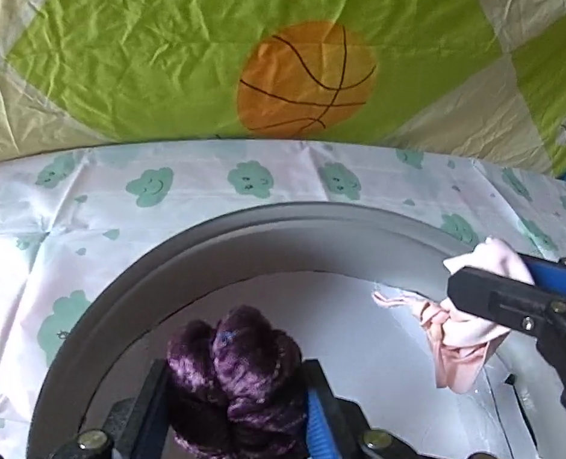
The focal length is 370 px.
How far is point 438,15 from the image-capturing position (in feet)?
1.05

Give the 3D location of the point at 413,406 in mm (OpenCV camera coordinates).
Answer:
(78, 98, 184)

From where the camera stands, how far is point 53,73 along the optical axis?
28.5 centimetres

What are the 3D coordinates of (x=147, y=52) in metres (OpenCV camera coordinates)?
(-0.119, -0.170, 0.301)

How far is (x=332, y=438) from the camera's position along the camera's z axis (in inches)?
2.95

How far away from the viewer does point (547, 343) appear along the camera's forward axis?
0.323 feet

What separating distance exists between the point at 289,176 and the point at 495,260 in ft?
0.85

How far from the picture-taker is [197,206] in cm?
31.5

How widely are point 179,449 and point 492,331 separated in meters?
0.15

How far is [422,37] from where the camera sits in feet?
1.10

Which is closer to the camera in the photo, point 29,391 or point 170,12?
point 29,391

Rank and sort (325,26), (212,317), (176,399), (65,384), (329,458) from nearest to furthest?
(329,458)
(176,399)
(65,384)
(212,317)
(325,26)

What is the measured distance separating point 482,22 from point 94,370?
0.48 meters

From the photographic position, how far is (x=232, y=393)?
9.3cm

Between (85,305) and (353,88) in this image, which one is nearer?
(85,305)

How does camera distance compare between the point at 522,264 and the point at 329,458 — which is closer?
the point at 329,458

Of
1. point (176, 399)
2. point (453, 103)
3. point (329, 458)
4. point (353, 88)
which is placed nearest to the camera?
point (329, 458)

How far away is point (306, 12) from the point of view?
0.30m

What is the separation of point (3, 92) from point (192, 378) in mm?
366

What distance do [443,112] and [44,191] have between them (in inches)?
18.49

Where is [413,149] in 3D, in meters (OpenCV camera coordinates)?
(0.172, -0.108, 0.457)

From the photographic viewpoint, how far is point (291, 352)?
0.10 m

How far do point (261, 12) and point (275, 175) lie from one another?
162 millimetres
